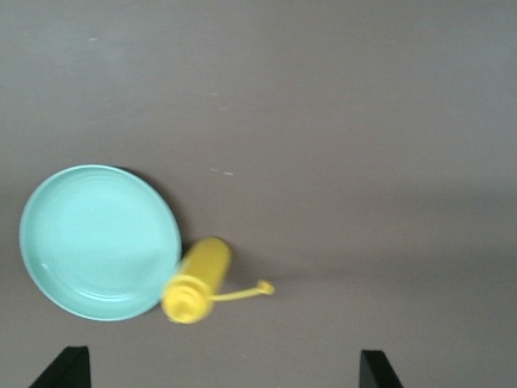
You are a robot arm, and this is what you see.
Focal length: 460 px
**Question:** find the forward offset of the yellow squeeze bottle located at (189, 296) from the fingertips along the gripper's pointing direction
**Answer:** 26 cm

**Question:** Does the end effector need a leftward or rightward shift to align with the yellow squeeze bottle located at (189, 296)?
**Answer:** left

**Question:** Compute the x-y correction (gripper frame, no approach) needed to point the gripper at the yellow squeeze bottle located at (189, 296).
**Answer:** left: 5 cm / down: 7 cm

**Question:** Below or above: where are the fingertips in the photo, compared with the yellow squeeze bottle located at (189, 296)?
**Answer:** below

